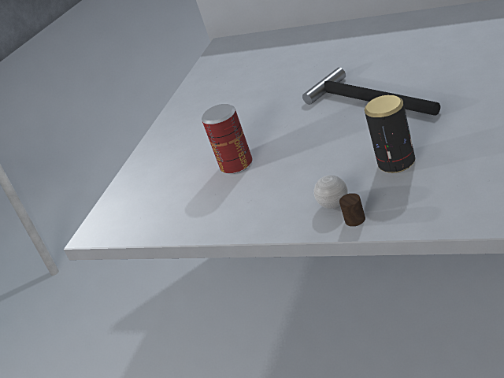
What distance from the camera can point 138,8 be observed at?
437.1 centimetres

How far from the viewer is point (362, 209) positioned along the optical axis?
4.363 ft

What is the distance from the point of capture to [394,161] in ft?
4.605

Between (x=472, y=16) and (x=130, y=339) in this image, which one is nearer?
(x=472, y=16)

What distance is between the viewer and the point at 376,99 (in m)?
1.399

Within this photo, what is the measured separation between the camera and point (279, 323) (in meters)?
2.094

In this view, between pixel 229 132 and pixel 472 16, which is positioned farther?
pixel 472 16

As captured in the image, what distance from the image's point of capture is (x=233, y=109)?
1525mm

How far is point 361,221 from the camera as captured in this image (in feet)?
4.370

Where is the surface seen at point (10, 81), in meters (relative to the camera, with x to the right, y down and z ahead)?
(-1.184, -0.527, 4.037)

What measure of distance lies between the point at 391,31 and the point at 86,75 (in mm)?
2229

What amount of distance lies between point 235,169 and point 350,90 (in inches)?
11.80

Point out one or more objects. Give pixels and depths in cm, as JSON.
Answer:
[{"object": "can", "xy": [390, 133], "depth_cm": 137.3}, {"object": "hammer", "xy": [364, 94], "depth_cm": 163.5}]

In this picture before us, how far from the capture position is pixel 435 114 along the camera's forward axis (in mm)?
1529

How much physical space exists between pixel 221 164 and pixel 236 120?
0.315 ft

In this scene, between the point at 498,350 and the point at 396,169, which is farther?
the point at 498,350

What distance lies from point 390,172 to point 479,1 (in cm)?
65.8

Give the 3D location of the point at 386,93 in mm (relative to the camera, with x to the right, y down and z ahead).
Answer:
(261, -186, 1603)
